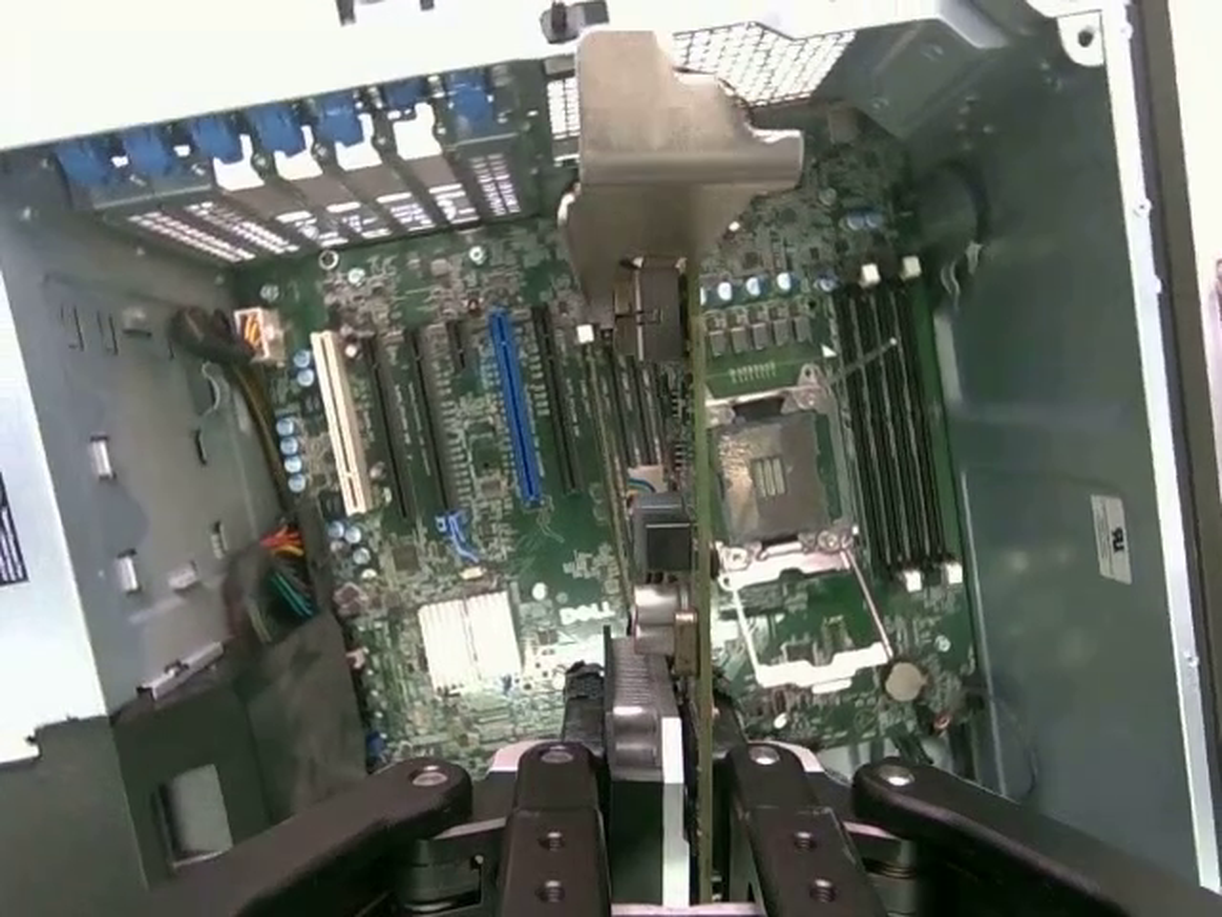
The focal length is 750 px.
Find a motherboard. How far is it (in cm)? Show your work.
Position in the image: (472, 444)
Edge pixels: (322, 558), (941, 421)
Apparent span = √((941 - 322)² + (558 - 421)²) = 634 px
Real span ≈ 30.8 cm
Distance = focal length × real span / apparent span = 750 × 30.8 / 634 = 36.4 cm
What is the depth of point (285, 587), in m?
0.328
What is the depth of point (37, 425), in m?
0.217
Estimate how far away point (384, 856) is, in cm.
8.9
